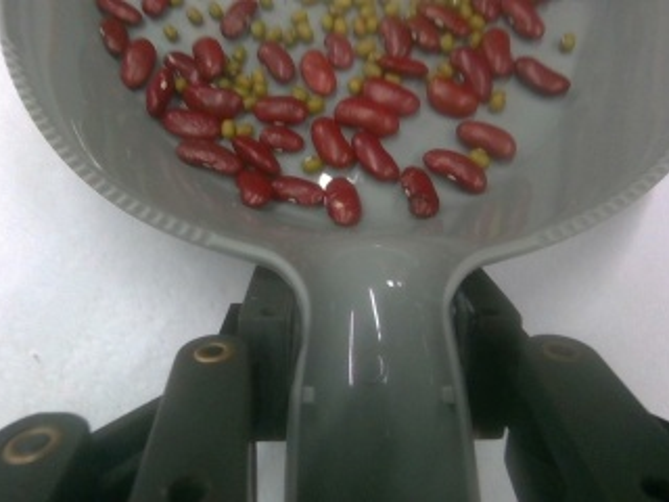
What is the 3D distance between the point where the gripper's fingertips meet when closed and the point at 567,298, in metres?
0.055

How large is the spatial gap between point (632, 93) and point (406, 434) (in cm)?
8.5

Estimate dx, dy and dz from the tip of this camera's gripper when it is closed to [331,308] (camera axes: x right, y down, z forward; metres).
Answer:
(-0.006, 0.003, -0.033)

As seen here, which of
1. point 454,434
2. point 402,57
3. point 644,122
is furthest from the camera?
point 402,57

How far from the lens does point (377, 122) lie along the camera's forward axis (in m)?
0.104

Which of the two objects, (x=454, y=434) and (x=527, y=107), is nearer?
(x=454, y=434)

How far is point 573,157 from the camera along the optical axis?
0.098m

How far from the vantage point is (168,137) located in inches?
4.21

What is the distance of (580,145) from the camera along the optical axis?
0.100 m

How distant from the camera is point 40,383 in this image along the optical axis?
10.9 centimetres

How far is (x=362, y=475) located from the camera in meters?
0.067

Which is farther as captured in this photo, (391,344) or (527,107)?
(527,107)

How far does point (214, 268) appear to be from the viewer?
115mm

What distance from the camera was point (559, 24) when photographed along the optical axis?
4.74 inches

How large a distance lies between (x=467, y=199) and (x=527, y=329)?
0.040m

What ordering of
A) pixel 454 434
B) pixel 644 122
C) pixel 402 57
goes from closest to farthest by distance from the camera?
pixel 454 434, pixel 644 122, pixel 402 57

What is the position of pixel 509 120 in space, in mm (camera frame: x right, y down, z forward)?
(41, -31, 109)

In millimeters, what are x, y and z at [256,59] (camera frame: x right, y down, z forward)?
(-21, -50, 119)

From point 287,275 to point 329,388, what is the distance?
0.83 inches

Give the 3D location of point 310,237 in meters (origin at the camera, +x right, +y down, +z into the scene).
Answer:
(-0.005, -0.003, 0.093)

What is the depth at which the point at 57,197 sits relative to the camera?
4.84 inches

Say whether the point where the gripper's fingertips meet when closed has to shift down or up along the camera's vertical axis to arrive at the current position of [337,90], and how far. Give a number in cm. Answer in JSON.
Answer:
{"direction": "up", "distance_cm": 4.8}

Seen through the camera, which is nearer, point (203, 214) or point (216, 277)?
point (203, 214)

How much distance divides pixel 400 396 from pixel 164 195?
0.204 ft

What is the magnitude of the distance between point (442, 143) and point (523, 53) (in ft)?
0.123

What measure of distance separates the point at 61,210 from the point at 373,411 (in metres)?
0.102

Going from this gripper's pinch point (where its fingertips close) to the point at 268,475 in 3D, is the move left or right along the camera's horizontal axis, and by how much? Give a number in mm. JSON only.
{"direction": "left", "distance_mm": 18}
